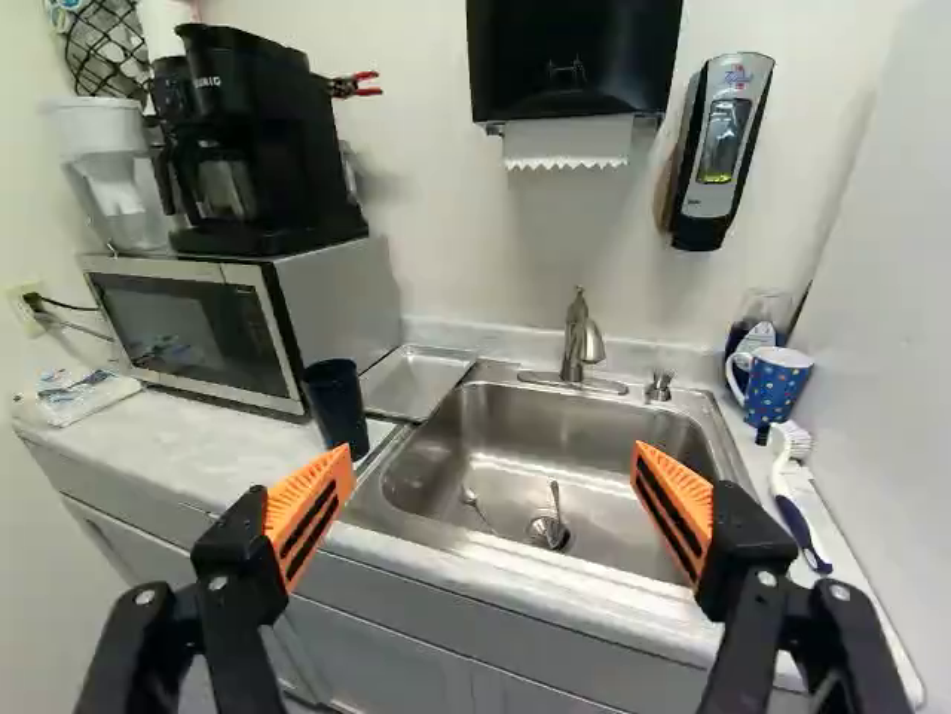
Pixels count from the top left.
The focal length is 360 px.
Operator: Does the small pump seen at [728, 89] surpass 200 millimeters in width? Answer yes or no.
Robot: No.
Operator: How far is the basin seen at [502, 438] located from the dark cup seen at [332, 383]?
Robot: Around 480 millimeters, point to point.
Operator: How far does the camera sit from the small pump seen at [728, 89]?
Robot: It's about 543 millimeters away.
